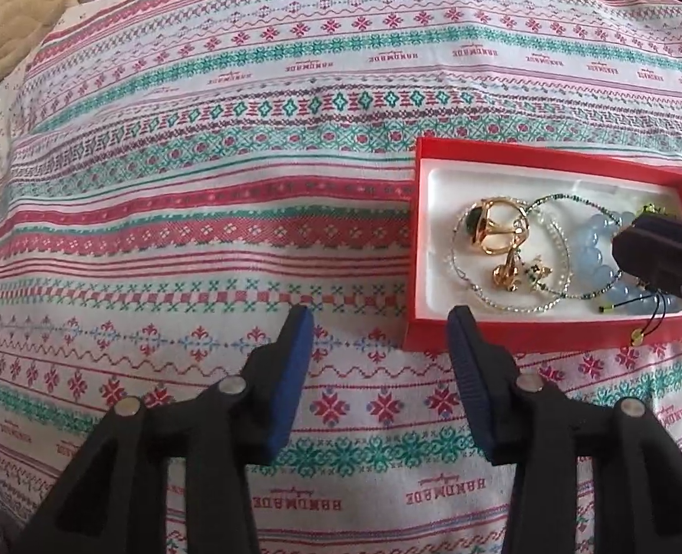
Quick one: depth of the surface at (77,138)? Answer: 249 mm
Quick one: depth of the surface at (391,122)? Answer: 220 mm
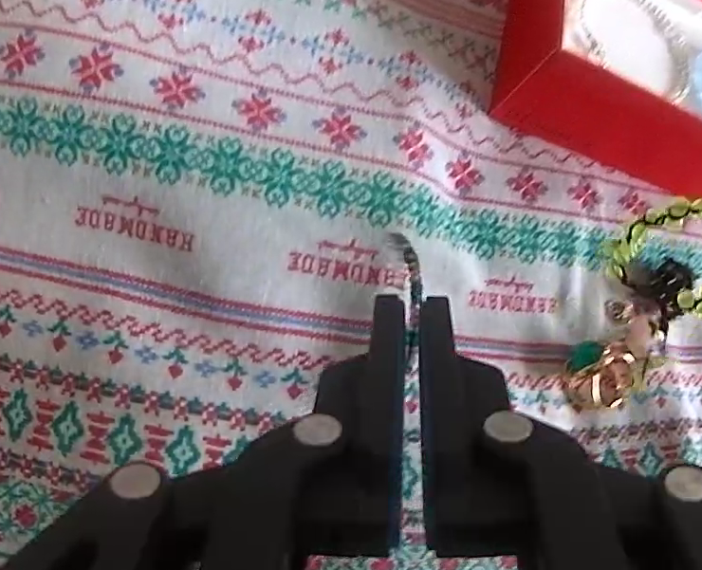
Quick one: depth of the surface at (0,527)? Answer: 149 mm
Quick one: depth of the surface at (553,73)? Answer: 191 mm
